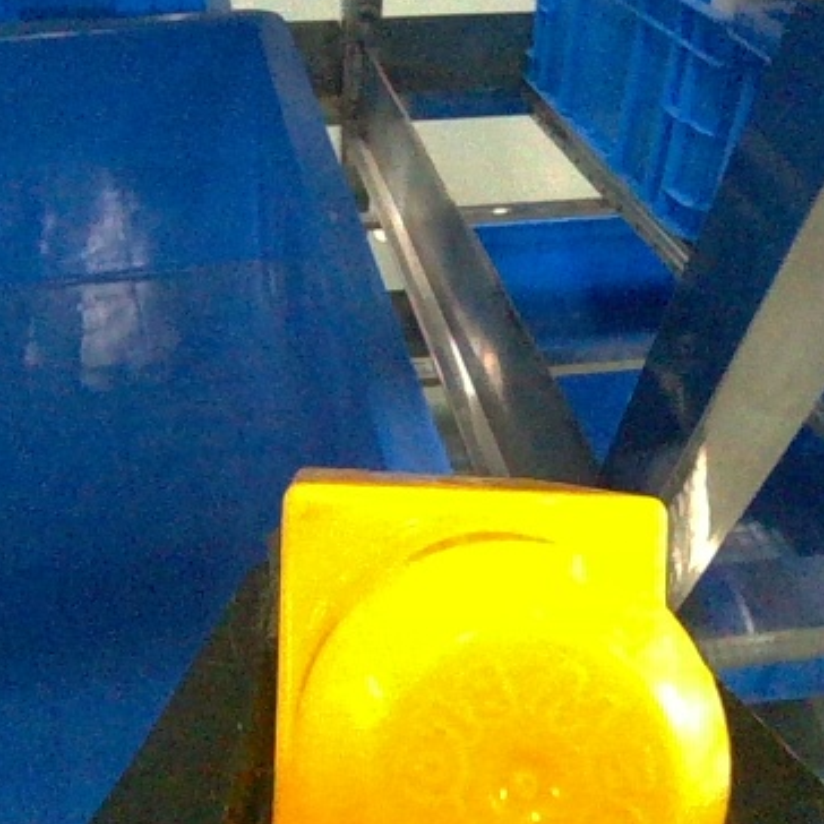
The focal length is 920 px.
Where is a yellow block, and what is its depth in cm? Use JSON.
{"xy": [503, 748], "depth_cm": 6.1}
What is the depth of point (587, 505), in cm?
7.3
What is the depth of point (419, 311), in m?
0.713
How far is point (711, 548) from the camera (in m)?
0.338
